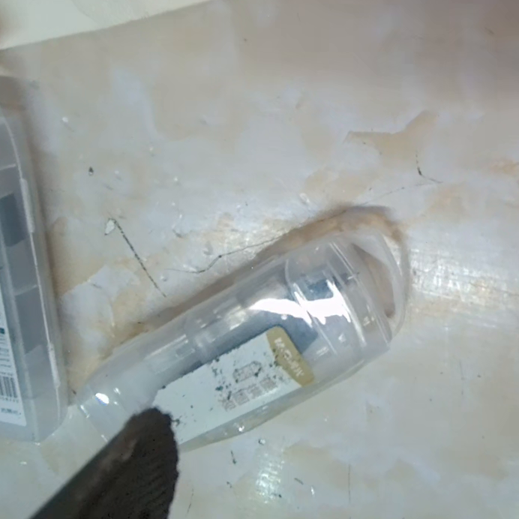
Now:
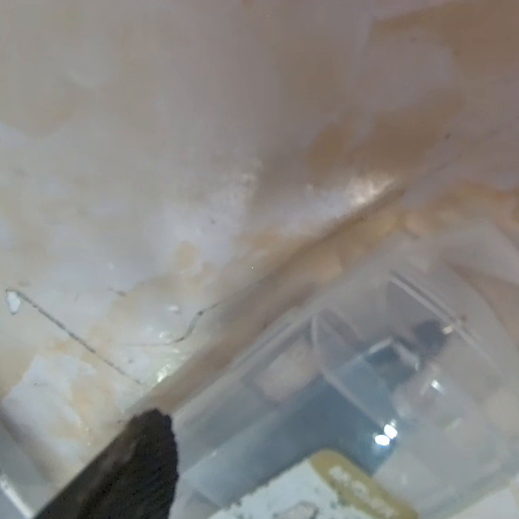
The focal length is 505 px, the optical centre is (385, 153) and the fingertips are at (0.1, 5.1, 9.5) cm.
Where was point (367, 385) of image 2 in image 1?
[307, 298]
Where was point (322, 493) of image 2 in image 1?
[267, 355]
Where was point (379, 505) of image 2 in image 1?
[295, 367]
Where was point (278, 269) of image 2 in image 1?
[270, 239]
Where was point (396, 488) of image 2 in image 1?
[308, 359]
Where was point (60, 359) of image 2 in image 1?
[120, 271]
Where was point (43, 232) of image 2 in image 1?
[150, 189]
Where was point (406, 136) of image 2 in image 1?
[352, 184]
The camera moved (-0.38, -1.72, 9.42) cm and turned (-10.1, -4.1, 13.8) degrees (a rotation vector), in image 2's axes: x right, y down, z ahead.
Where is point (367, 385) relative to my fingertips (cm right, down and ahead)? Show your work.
Same point in image 1: (307, 298)
Lens distortion: small
Corrected for the turn = (307, 298) rotated by (10.1, 4.1, -13.8) degrees = (370, 215)
Parallax in y = 215 - 385 = -170 px
Pixels from centre = 215 - 153 = 62 px
Depth = (focal length * move down - pixels from centre * move ahead) / parallax = (505 * (-1.72) - 62 * 9.42) / (-170) = (-868.6 - 584.04) / (-170) = -1452.64 / (-170) = 8.5 cm
Right of the camera ≈ -0.3 cm
Down from the camera ≈ 3.7 cm
From the fingertips = (right, down, depth) - fingertips = (-0.3, 3.7, 8.5) - (0.1, 5.1, 9.5) = (-0.4, -1.4, -1.0) cm
Between the fingers? maybe
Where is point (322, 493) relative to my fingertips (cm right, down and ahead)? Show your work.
Same point in image 1: (267, 355)
Lens distortion: small
Corrected for the turn = (267, 355) rotated by (10.1, 4.1, -13.8) degrees = (347, 273)
Parallax in y = 273 - 493 = -220 px
Pixels from centre = 273 - 153 = 120 px
Depth = (focal length * move down - pixels from centre * move ahead) / parallax = (505 * (-1.72) - 120 * 9.42) / (-220) = (-868.6 - 1130.4) / (-220) = -1999 / (-220) = 9.1 cm
Right of the camera ≈ -1.1 cm
Down from the camera ≈ 5.7 cm
From the fingertips = (right, down, depth) - fingertips = (-1.1, 5.7, 9.1) - (0.1, 5.1, 9.5) = (-1.2, 0.6, -0.4) cm
Between the fingers? yes
